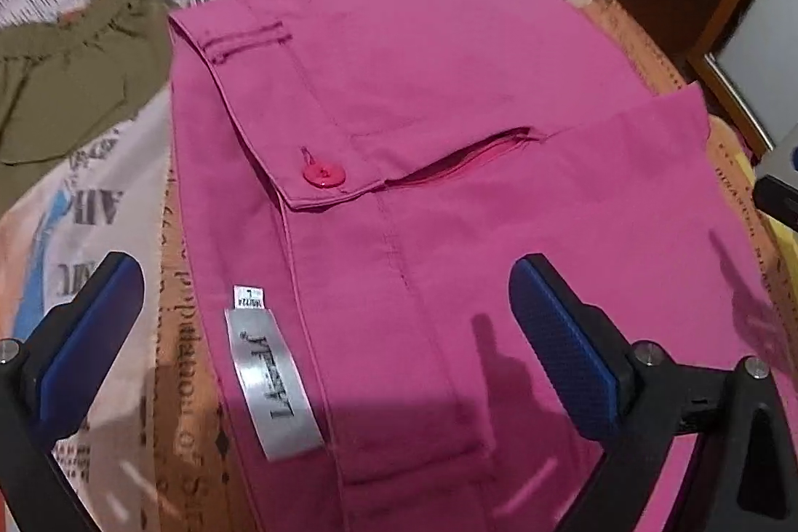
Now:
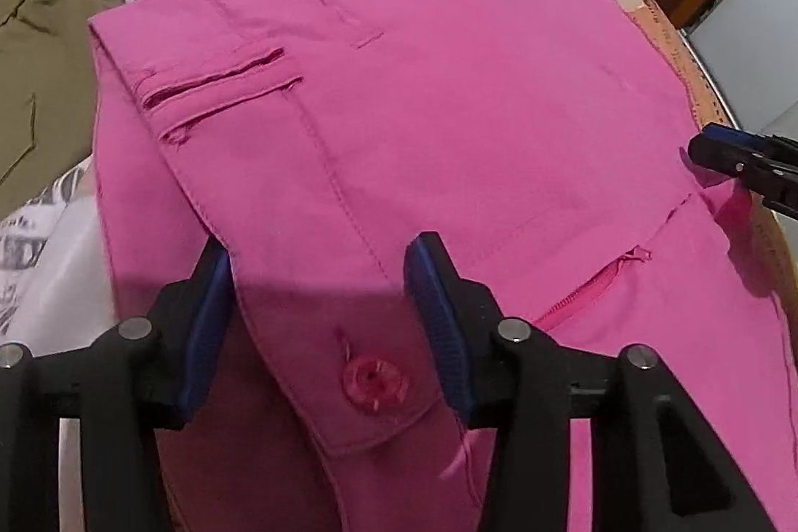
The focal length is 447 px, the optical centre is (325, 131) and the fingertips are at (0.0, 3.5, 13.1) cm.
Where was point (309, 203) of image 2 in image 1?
[289, 90]
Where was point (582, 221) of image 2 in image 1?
[475, 114]
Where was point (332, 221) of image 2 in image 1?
[303, 98]
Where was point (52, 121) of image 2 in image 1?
[138, 87]
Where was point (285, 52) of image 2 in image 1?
[282, 24]
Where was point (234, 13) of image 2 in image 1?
[255, 7]
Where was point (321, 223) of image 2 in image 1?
[296, 99]
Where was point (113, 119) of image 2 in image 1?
[183, 57]
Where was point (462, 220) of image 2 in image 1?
[388, 107]
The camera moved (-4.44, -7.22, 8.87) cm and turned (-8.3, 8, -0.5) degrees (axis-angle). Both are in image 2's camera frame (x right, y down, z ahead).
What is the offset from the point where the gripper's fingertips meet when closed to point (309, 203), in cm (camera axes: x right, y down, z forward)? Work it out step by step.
Same point in image 1: (289, 90)
Lens distortion: small
Without the rotation = (289, 90) rotated by (8.3, -8, 0.5) degrees = (224, 21)
Parallax in y = 21 - 203 = -182 px
Pixels from centre = 21 - 131 = -110 px
Depth = (focal length * move down - pixels from centre * move ahead) / parallax = (447 * (-7.22) - (-110) * 8.87) / (-182) = (-3227.34 - (-975.7)) / (-182) = -2251.64 / (-182) = 12.4 cm
Right of the camera = (x - centre x) * depth / focal length = (309 - 325) * 12.4 / 447 = -0.4 cm
Down from the camera = (y - centre y) * depth / focal length = (203 - 131) * 12.4 / 447 = 2.0 cm
From the fingertips = (right, down, depth) - fingertips = (-0.4, 2.0, 12.4) - (0.0, 3.5, 13.1) = (-0.4, -1.5, -0.7) cm
Between the fingers? maybe
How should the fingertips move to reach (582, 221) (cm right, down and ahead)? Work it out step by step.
Same point in image 1: (475, 114)
Lens distortion: too large to triangulate
Depth ≈ 14.0 cm
Right of the camera ≈ 9.3 cm
Down from the camera ≈ 3.3 cm
From the fingertips = (right, down, depth) - fingertips = (9.3, 3.3, 14.0) - (0.0, 3.5, 13.1) = (9.3, -0.2, 0.9) cm
Between the fingers? no
